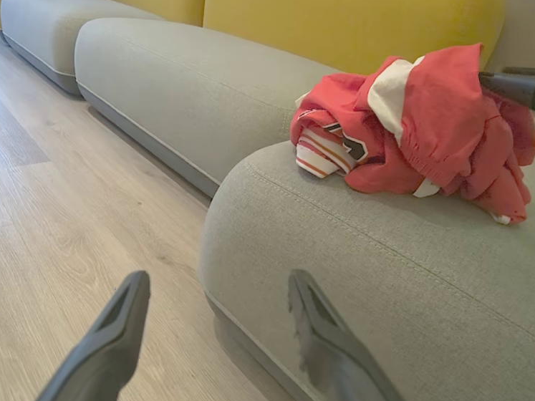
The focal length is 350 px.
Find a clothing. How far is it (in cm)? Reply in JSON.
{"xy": [404, 129], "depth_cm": 33.6}
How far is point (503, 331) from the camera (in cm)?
28.2
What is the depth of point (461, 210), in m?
0.363
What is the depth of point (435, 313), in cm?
30.8
